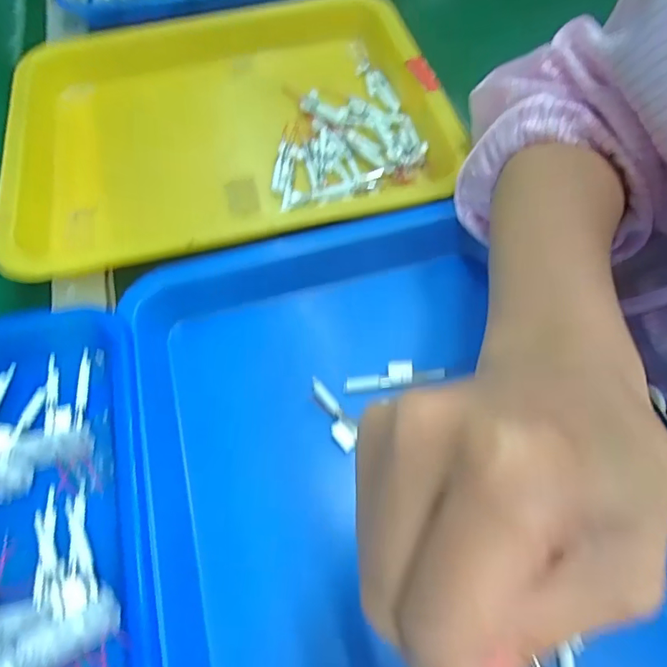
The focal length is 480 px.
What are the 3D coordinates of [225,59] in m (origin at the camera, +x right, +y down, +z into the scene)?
(-0.100, -0.253, 0.440)

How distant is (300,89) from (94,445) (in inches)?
15.20

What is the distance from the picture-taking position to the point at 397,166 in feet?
1.188

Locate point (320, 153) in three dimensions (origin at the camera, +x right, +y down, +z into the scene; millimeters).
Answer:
(-10, -141, 377)

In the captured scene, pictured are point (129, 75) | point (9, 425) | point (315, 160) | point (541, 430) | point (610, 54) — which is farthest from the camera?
point (129, 75)

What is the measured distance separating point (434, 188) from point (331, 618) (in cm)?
26.5

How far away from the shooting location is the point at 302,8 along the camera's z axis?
432mm

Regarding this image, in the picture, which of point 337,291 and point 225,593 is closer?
point 225,593

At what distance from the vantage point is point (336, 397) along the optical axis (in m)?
0.281

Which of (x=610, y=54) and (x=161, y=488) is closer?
(x=610, y=54)

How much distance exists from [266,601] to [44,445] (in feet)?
0.449

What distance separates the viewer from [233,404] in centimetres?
29.8

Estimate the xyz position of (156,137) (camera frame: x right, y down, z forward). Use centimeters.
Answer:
(-15.0, -16.5, 40.1)

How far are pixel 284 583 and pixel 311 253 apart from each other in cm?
18.8

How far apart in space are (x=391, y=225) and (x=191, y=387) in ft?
0.535

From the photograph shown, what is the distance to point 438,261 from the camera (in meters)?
0.331

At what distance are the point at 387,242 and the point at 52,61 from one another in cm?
34.9

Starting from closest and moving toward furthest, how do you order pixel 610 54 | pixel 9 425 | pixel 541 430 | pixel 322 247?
pixel 541 430 → pixel 610 54 → pixel 9 425 → pixel 322 247

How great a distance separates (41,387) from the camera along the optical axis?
0.265m

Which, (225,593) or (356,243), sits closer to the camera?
(225,593)

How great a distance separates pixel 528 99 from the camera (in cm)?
25.6

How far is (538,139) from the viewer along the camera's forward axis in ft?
0.823

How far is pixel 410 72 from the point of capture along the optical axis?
0.390 meters
